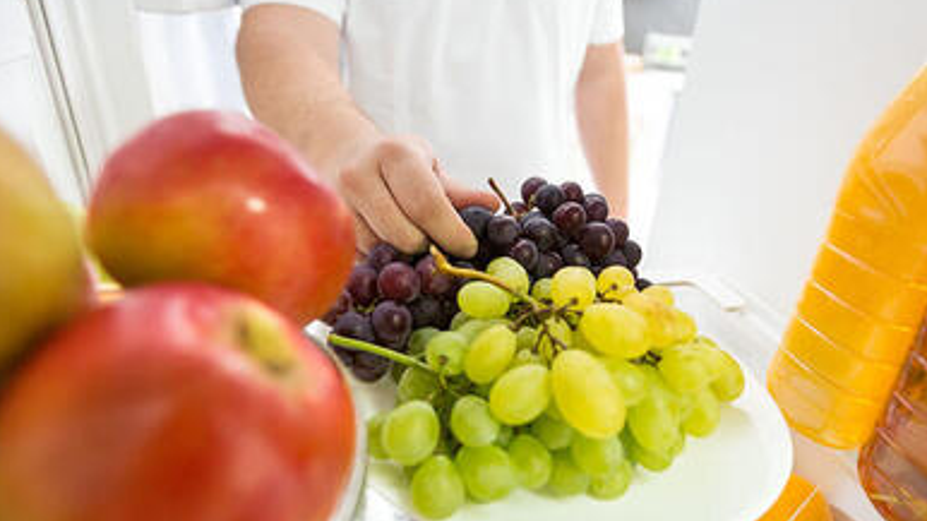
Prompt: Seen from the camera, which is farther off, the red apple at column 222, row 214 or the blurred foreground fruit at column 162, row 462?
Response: The red apple.

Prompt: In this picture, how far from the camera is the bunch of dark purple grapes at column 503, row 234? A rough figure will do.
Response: 373 mm.

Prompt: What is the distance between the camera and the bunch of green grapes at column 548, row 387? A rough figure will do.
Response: 297 mm.

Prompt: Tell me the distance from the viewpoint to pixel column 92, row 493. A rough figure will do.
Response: 140 mm.

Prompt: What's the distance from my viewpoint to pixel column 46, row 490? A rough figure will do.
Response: 138 mm.

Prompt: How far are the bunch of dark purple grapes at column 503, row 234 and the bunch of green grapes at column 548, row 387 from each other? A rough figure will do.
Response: 107 mm.

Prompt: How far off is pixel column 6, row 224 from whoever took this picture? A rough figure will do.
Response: 146 mm.

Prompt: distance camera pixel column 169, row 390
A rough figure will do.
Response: 146 mm.

